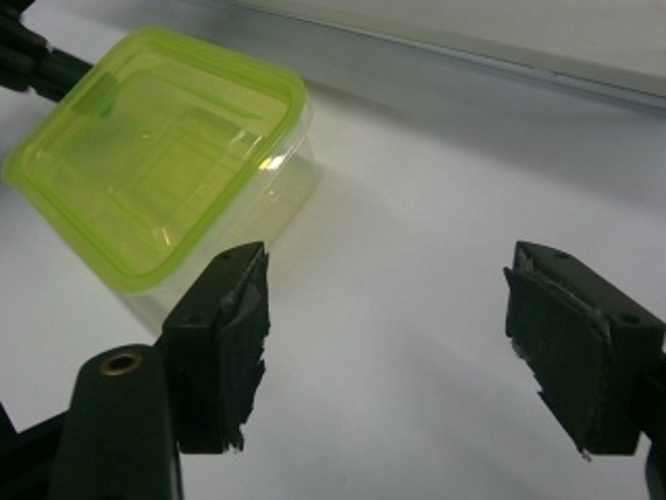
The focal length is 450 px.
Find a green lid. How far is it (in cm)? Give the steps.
Position in the image: (132, 167)
Edge pixels: (66, 239), (243, 56)
Size in the image = √((243 - 66)² + (239 - 56)²) = 255 px
Physical size ≈ 10.7 cm
Distance from the camera = focal length × physical size / size in the image = 450 × 10.7 / 255 = 18.9 cm
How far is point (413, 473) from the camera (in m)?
0.15
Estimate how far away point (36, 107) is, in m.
0.35
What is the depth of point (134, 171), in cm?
20.2
